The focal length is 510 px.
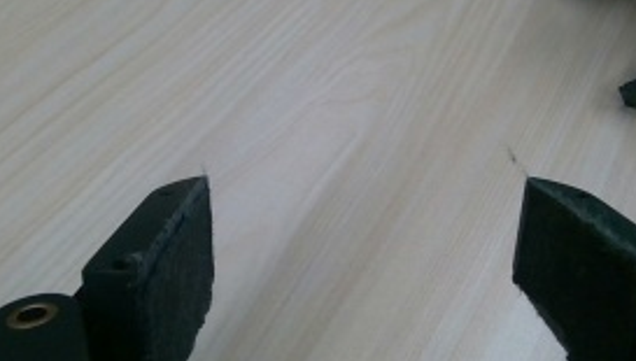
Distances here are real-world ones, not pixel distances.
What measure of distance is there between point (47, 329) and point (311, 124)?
0.209m

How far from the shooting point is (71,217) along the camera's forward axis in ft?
0.753

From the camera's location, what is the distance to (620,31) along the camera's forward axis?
0.321 metres

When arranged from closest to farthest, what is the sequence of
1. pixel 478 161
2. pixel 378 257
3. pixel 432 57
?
pixel 378 257, pixel 478 161, pixel 432 57

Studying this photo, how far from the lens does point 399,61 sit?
29.0 centimetres

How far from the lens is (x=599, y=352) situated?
0.077 m

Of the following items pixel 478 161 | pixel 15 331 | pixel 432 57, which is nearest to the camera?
pixel 15 331

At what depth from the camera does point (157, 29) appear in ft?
0.933

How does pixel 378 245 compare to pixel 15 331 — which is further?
pixel 378 245

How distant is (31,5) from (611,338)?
0.317m

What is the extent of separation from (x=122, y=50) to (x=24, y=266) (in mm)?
124

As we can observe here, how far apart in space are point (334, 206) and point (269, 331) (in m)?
0.066

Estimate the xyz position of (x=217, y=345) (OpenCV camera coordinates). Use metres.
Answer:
(-0.042, 0.069, 0.211)

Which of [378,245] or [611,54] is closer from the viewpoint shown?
[378,245]

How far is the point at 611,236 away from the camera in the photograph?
7.6cm

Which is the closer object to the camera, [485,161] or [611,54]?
[485,161]

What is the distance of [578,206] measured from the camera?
0.087 m

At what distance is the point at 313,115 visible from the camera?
26.7 centimetres

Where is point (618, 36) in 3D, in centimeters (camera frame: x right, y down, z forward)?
(19.2, -9.2, 31.8)

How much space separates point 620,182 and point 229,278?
0.687ft

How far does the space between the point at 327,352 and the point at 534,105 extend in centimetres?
18.0

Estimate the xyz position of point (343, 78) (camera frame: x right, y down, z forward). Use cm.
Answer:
(1.4, -5.7, 28.1)

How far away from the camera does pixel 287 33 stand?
0.292m
